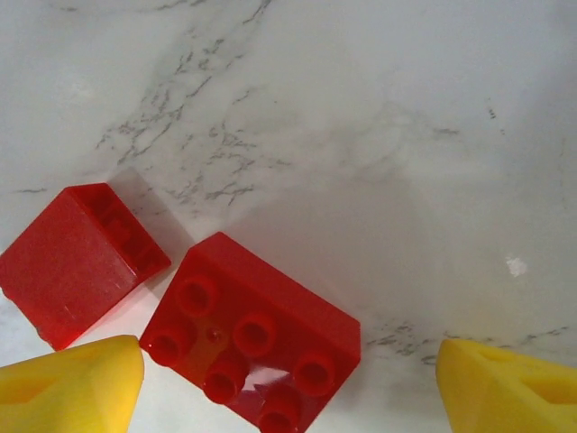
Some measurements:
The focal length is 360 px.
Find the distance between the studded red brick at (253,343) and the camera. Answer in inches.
3.2
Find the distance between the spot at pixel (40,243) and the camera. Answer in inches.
3.7
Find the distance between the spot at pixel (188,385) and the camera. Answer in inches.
4.4
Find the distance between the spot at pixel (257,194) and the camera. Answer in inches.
3.8
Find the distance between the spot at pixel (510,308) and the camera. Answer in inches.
3.6
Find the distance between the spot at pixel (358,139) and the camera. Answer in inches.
3.6
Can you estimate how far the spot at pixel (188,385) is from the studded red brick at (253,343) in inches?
1.8
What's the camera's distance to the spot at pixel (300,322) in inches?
3.2
